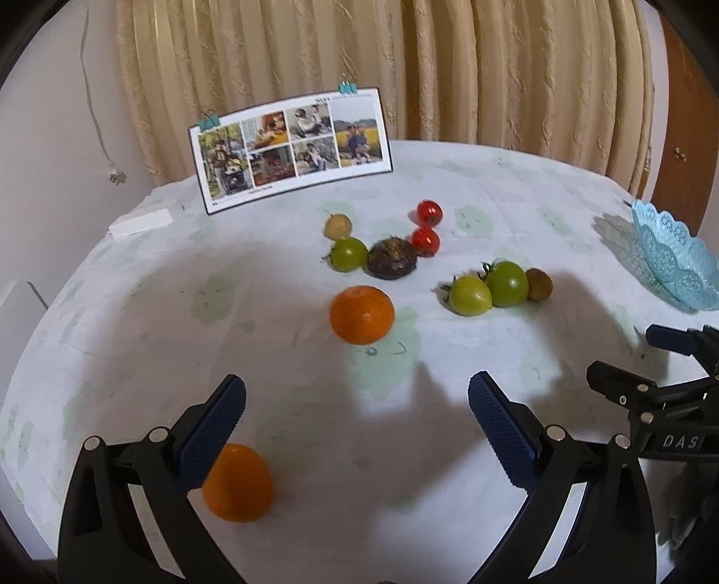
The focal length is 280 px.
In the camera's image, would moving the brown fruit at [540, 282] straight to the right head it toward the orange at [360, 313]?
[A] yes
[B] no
[B] no
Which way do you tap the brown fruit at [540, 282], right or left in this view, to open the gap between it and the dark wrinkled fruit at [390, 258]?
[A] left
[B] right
[B] right
